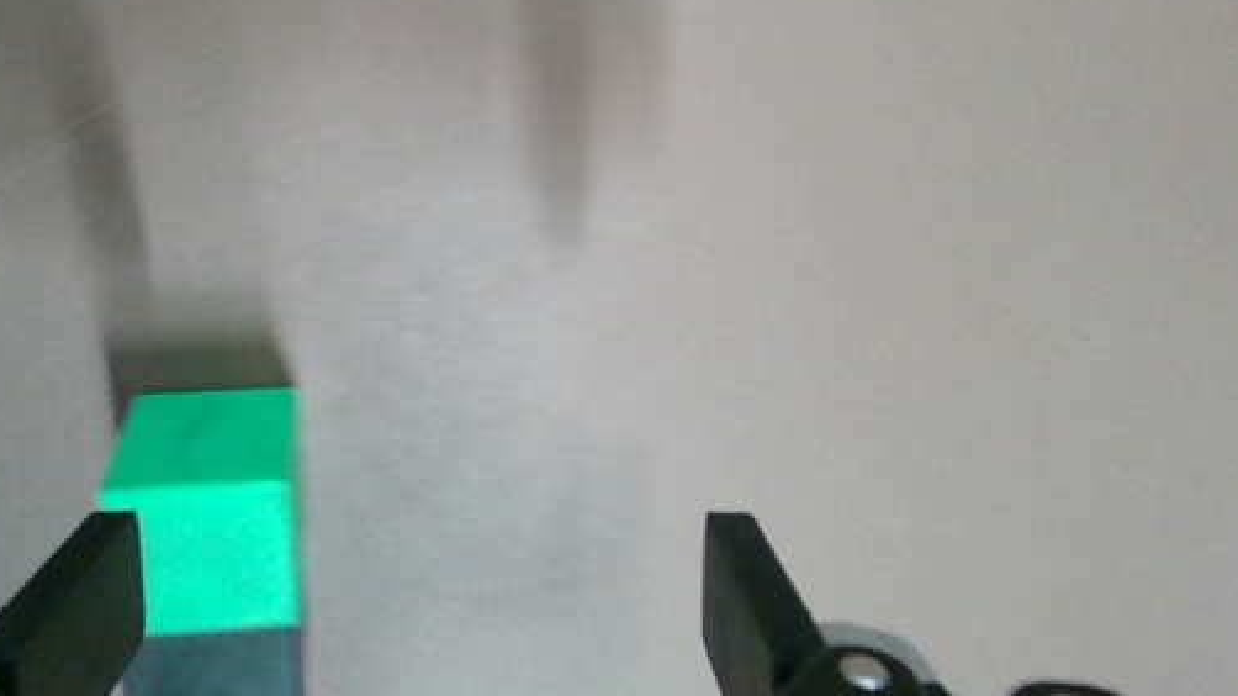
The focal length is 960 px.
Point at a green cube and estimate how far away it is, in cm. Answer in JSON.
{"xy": [200, 467], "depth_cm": 17.1}
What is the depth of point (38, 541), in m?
0.209
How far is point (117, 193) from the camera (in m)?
0.187
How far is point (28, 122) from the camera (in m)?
0.181
